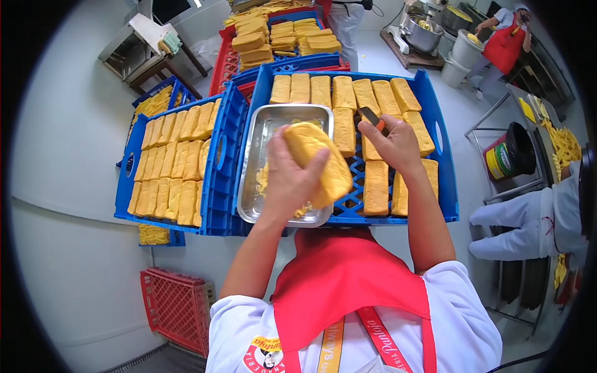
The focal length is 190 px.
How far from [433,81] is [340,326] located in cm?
280.1

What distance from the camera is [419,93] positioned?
1.652 feet

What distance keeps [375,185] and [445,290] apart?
0.30 metres

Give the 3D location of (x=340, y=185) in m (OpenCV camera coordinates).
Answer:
(0.058, -0.010, 0.299)

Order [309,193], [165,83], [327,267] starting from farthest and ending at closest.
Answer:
[165,83]
[327,267]
[309,193]

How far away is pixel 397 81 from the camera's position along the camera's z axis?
0.49m

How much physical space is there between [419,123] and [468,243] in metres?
1.49

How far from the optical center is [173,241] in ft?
4.24

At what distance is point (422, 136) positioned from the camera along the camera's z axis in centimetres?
45.1

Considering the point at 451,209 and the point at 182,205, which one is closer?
the point at 451,209

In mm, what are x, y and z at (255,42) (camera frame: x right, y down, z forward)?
(-198, -614, 592)

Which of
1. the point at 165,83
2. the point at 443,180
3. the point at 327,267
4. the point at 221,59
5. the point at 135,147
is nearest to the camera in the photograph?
the point at 327,267

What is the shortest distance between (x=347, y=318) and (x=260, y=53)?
0.92m

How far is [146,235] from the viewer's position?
49.21 inches

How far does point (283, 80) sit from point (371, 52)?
183.8cm

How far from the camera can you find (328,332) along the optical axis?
19.0 cm

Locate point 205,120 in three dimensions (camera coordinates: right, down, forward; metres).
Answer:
(-0.334, -0.245, 0.558)

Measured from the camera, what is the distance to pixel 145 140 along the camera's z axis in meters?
0.59

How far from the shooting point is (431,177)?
424 millimetres

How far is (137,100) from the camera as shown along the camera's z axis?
1.24 metres

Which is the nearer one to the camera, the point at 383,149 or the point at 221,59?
the point at 383,149

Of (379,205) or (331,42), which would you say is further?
(331,42)

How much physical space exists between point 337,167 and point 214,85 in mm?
858
